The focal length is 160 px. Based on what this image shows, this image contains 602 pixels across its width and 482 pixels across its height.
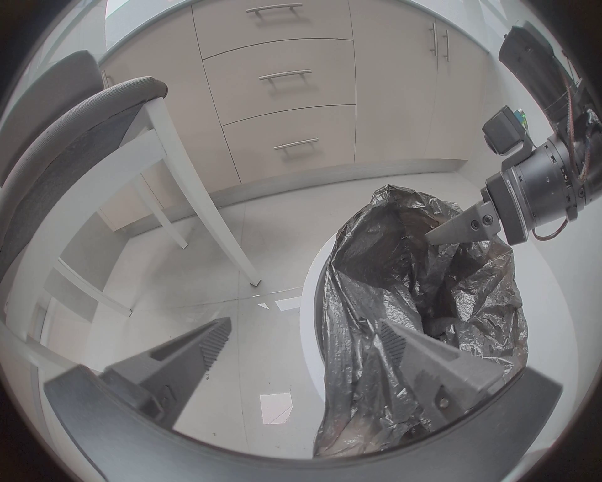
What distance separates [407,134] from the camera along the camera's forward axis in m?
0.522

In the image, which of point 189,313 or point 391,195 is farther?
point 189,313

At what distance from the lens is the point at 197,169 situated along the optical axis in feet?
1.653

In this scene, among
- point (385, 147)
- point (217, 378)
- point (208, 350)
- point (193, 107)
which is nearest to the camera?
point (208, 350)

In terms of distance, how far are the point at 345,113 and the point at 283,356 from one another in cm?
72.0

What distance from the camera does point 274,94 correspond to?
1.262 ft

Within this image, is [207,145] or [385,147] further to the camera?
[385,147]

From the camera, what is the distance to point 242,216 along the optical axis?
2.080 ft

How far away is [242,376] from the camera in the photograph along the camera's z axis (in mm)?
267

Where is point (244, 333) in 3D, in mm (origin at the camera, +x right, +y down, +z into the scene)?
(-131, 213, 333)

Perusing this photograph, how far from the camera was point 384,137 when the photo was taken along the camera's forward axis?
0.530 metres

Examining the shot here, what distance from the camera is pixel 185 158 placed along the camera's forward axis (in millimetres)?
174

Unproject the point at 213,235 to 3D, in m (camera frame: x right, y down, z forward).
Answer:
(-0.158, -0.011, 0.274)

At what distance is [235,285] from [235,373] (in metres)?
0.223

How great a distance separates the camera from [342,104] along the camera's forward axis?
429mm

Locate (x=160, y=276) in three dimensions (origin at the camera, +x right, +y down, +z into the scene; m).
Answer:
(-0.511, 0.129, 0.469)

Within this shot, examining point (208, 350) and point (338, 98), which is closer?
point (208, 350)

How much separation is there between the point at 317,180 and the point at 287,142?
0.758 ft

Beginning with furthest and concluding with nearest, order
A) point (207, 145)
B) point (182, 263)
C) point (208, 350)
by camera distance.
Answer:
point (182, 263)
point (207, 145)
point (208, 350)

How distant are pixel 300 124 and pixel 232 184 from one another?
13.25 inches

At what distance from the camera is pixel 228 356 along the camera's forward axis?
29.8 cm

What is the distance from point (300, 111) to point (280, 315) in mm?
598

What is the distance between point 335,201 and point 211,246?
0.502 metres
